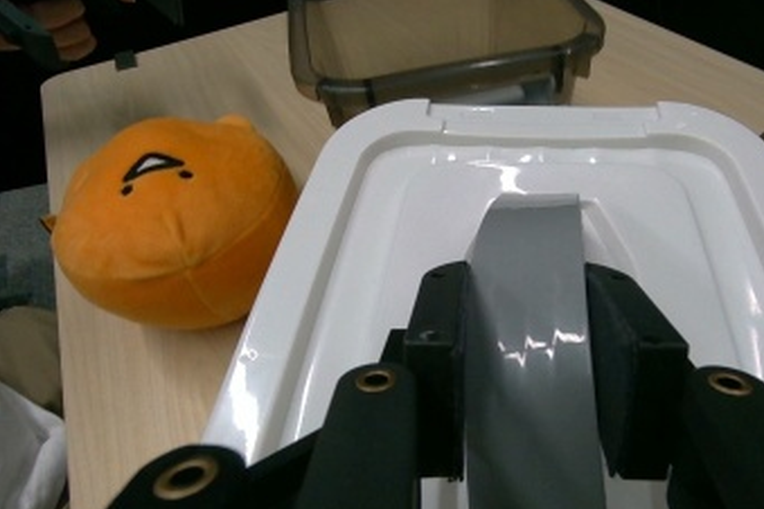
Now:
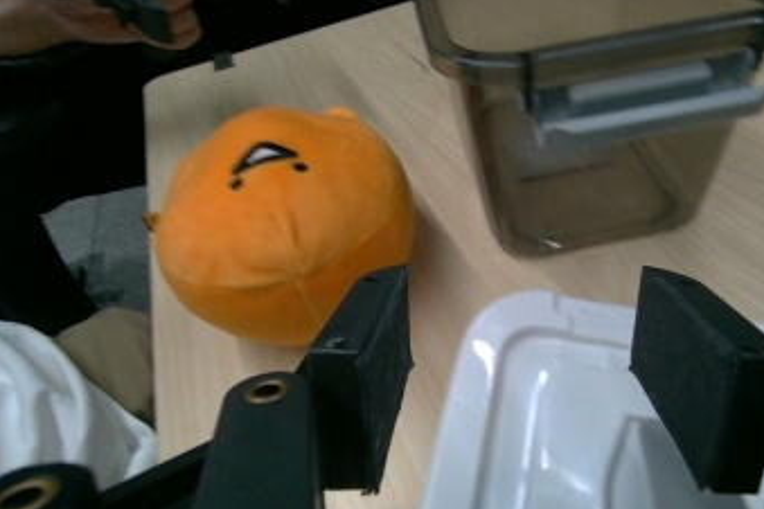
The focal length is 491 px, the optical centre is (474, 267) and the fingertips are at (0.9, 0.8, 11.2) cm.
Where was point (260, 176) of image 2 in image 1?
[148, 183]
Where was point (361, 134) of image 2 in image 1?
[247, 142]
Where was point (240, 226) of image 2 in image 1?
[130, 226]
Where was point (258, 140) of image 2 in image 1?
[146, 151]
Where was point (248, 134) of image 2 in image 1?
[138, 145]
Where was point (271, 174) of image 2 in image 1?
[158, 181]
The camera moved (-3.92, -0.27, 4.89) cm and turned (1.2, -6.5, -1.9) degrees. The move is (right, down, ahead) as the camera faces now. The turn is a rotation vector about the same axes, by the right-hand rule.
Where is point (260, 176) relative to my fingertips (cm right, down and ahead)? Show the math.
In image 1: (148, 183)
Lens distortion: small
With the camera's turn undone = (148, 183) rotated by (-1.2, 6.5, 1.9) degrees = (226, 189)
Disparity in x = 226 - 260 = -34 px
Pixels from centre = 226 - 474 = -248 px
Depth = (focal length * move right - pixels from centre * move ahead) / disparity = (491 * (-3.92) - (-248) * 4.89) / (-34) = (-1924.72 - (-1212.72)) / (-34) = -712 / (-34) = 20.9 cm
Right of the camera = (x - centre x) * depth / focal length = (260 - 474) * 20.9 / 491 = -9.1 cm
Down from the camera = (y - centre y) * depth / focal length = (176 - 267) * 20.9 / 491 = -3.9 cm
Offset = (right, down, depth) - fingertips = (-9.1, -3.9, 20.9) - (0.9, 0.8, 11.2) = (-10.0, -4.7, 9.7) cm
If I closed now, would that point be between the fingertips? no
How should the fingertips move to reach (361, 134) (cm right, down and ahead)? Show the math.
In image 1: (247, 142)
Lens distortion: small
With the camera's turn undone = (247, 142) rotated by (-1.2, 6.5, 1.9) degrees = (316, 152)
Disparity in x = 316 - 361 = -45 px
Pixels from centre = 316 - 474 = -158 px
Depth = (focal length * move right - pixels from centre * move ahead) / disparity = (491 * (-3.92) - (-158) * 4.89) / (-45) = (-1924.72 - (-772.62)) / (-45) = -1152.1 / (-45) = 25.6 cm
Right of the camera = (x - centre x) * depth / focal length = (361 - 474) * 25.6 / 491 = -5.9 cm
Down from the camera = (y - centre y) * depth / focal length = (134 - 267) * 25.6 / 491 = -6.9 cm
Offset = (right, down, depth) - fingertips = (-5.9, -6.9, 25.6) - (0.9, 0.8, 11.2) = (-6.8, -7.7, 14.4) cm
If I closed now, would that point be between the fingertips? no
